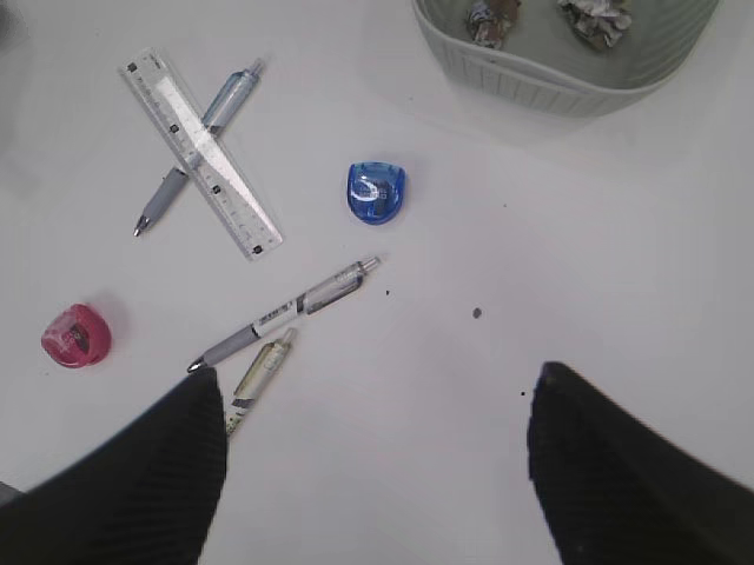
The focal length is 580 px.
Give the distance from the end effector fingertips to the grey pen at 349,279.
The Euclidean distance from the gripper fingertips to the grey pen at 349,279 is 261 millimetres.
Give the fingertip-relative position of the basket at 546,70, gripper frame.
The move that takes the tool tip to the basket, in its own frame, is 87 millimetres right, 41 millimetres up and 193 millimetres forward.
